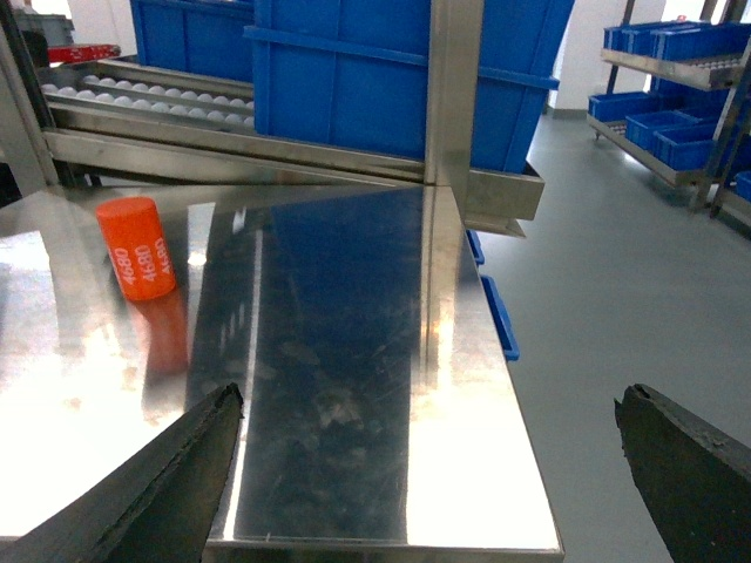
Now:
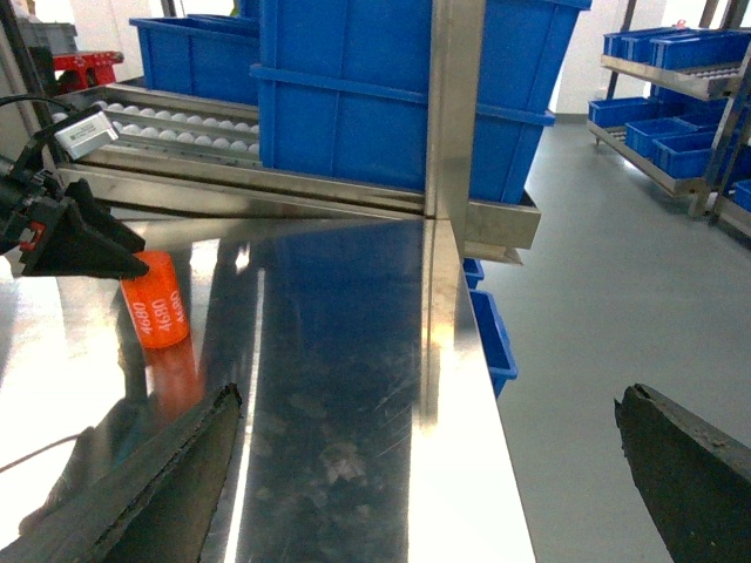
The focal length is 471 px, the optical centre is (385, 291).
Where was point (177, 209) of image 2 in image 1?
[169, 176]
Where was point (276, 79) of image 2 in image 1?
[271, 40]
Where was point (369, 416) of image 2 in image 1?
[365, 364]
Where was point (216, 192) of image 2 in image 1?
[209, 158]
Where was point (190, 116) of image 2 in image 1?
[184, 92]
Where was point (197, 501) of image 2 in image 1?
on the gripper
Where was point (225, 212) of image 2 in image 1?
[219, 179]
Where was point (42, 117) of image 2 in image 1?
[26, 77]
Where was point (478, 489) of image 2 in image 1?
[484, 432]
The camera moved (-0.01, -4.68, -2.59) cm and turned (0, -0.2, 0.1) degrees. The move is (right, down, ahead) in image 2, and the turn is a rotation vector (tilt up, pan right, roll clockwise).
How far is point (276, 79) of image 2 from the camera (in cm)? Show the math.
In image 1: (271, 40)
Lens distortion: small
With the camera's turn undone = (271, 40) rotated by (0, 0.2, -0.1) degrees = (272, 40)
Parallax in y = 40 - 79 = -39 px
Pixels from centre = 40 - 291 = -251 px
Depth = (focal length · move down - pixels from centre · move ahead) / parallax = (471 · (-4.68) - (-251) · (-2.59)) / (-39) = (-2204.28 - 650.09) / (-39) = -2854.37 / (-39) = 73.2 cm
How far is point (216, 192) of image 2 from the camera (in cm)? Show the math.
In image 1: (209, 158)
Lens distortion: small
With the camera's turn undone = (209, 158) rotated by (0, 0.2, -0.1) degrees = (211, 158)
Parallax in y = 158 - 192 = -34 px
Pixels from centre = 158 - 291 = -133 px
Depth = (focal length · move down - pixels from centre · move ahead) / parallax = (471 · (-4.68) - (-133) · (-2.59)) / (-34) = (-2204.28 - 344.47) / (-34) = -2548.75 / (-34) = 75.0 cm
